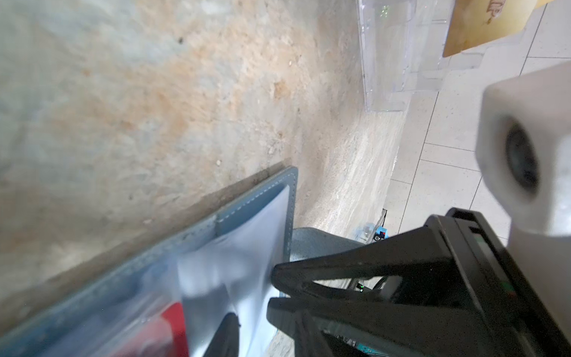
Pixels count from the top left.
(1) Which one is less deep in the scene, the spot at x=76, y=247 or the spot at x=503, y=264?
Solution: spot at x=76, y=247
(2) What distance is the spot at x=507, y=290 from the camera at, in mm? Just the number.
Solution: 103
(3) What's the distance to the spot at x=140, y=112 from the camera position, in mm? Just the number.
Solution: 56
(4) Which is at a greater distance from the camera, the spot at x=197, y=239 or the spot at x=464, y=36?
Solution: spot at x=464, y=36
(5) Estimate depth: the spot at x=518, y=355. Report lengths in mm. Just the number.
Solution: 84
